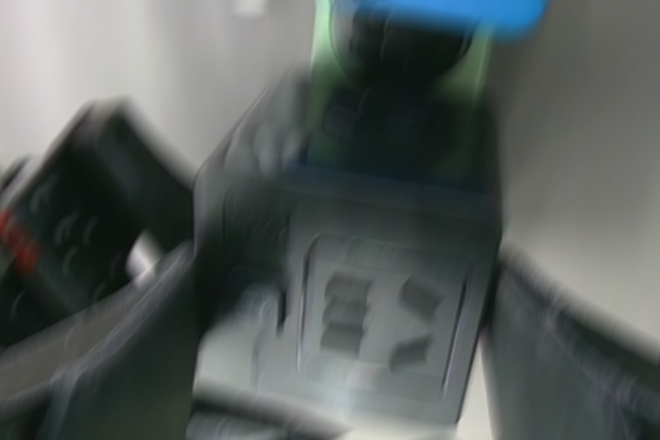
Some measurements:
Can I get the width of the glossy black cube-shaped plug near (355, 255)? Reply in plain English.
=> The glossy black cube-shaped plug near (355, 255) has a width of 54 millimetres.
